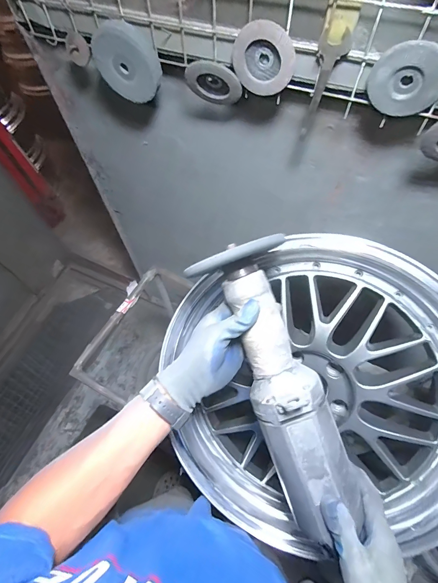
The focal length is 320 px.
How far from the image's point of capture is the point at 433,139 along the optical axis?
1.465 feet

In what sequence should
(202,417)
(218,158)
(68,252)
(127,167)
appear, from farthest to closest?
(68,252) > (127,167) > (218,158) > (202,417)

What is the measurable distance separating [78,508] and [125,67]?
0.654 metres

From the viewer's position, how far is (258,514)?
529 millimetres

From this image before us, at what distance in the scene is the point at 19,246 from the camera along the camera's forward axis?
1.350m

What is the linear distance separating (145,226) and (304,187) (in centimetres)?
52.1

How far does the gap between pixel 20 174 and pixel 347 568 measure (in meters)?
1.480

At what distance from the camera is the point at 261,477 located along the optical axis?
573 mm

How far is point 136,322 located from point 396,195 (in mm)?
1167

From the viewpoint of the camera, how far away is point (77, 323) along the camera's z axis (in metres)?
1.502

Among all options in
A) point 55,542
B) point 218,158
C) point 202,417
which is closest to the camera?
point 55,542

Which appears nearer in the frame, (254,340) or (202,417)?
(254,340)

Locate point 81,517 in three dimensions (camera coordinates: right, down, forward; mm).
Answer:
(-146, 239, 336)

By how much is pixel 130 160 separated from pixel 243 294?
0.587m

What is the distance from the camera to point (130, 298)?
0.795 meters

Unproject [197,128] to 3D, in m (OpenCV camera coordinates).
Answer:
(-0.044, -0.343, 0.667)

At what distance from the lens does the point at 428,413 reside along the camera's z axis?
486 mm

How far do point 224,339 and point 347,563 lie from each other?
278 millimetres

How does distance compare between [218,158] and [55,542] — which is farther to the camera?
[218,158]

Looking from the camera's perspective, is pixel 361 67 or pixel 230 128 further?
pixel 230 128

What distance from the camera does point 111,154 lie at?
82.1 cm

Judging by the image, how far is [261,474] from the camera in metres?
0.574

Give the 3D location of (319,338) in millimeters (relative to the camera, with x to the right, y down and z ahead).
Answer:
(163, 75, 513)
